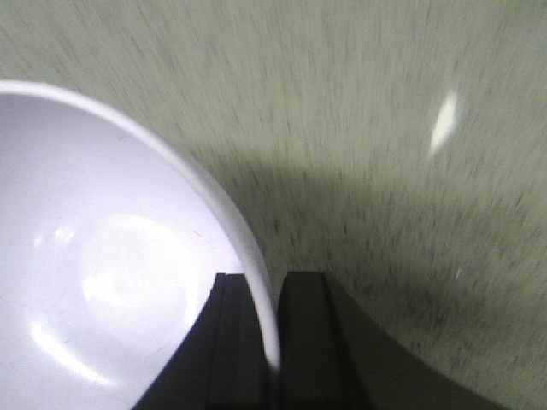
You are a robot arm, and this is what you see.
Looking through the camera, point (205, 99) is about 29.0 centimetres away.
Looking through the camera, point (508, 112) is about 28.1 centimetres away.
Looking through the camera, point (416, 192) is about 26.8 centimetres away.
Looking through the camera, point (237, 227) is about 9.4 centimetres away.
Looking through the camera, point (149, 165) is about 13.7 centimetres away.
